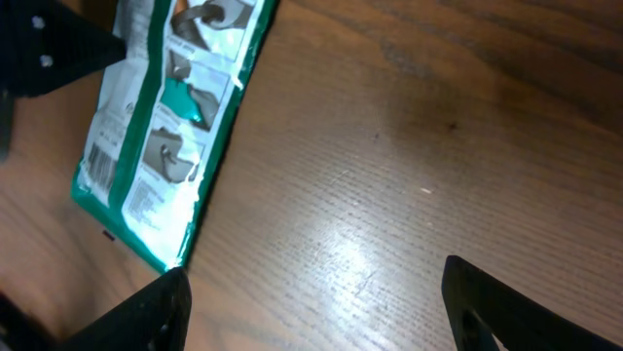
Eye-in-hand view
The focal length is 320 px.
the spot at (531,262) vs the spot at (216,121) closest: The spot at (531,262).
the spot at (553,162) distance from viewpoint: 14.1 cm.
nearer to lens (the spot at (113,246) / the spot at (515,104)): The spot at (515,104).
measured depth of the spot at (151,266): 25.2 cm.
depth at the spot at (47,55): 19.0 cm.
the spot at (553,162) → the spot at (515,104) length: 3.1 cm.
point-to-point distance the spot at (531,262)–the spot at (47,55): 29.2 cm.
